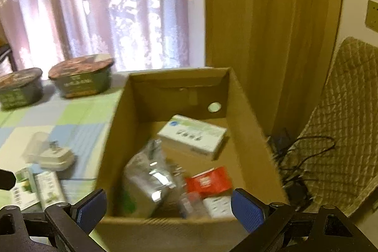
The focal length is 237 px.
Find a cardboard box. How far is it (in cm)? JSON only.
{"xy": [116, 118], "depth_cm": 37.5}
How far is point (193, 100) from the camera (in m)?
0.51
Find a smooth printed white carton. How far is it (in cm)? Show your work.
Pixel: (193, 136)
Edge pixels: (162, 126), (223, 145)
Size in pixels = √((223 − 162)² + (145 − 126)²) = 64 px
True size ≈ 13.0 cm
Depth = focal length × true size / size in pixels = 237 × 13.0 / 64 = 48.1 cm
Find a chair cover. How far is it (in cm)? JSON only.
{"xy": [356, 118], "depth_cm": 52.2}
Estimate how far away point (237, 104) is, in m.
0.42
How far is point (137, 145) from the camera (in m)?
0.49
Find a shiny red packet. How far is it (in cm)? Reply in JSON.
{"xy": [209, 180], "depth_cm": 37.0}
